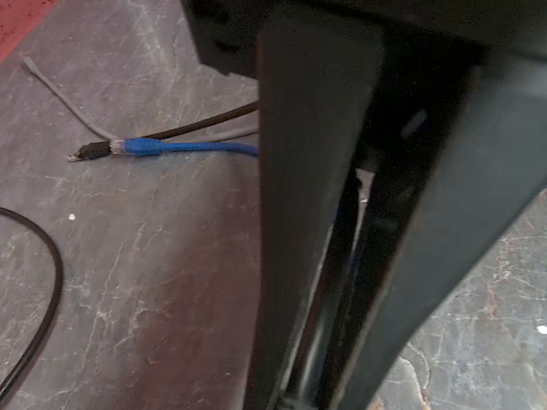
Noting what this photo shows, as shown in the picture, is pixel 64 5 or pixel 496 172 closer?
pixel 496 172

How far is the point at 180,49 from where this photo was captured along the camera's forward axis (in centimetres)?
47.9

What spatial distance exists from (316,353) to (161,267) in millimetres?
235

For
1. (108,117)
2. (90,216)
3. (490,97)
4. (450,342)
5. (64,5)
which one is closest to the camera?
(490,97)

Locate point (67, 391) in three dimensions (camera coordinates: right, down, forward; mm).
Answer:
(-137, 116, 253)

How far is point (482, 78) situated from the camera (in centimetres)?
7.0

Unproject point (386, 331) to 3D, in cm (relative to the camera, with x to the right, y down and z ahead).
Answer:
(2.1, 2.2, 7.7)

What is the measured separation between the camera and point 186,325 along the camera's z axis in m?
0.27

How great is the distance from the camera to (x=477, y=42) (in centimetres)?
7.2

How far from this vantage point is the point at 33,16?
631 millimetres

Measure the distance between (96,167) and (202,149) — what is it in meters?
0.11

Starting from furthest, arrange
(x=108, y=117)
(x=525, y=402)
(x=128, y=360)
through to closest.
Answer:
(x=108, y=117) → (x=128, y=360) → (x=525, y=402)

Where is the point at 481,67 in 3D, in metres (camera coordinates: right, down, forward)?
(0.032, -0.019, 0.071)

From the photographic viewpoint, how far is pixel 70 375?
0.26 m

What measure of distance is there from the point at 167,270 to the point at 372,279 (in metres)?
0.24

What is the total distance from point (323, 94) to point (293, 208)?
0.061 ft

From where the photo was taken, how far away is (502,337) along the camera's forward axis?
22.8 cm

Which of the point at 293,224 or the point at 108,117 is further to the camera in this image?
the point at 108,117

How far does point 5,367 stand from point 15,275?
7.9 cm

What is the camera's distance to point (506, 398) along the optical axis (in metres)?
0.21

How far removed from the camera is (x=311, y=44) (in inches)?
2.87

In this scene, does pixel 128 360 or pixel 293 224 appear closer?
pixel 293 224
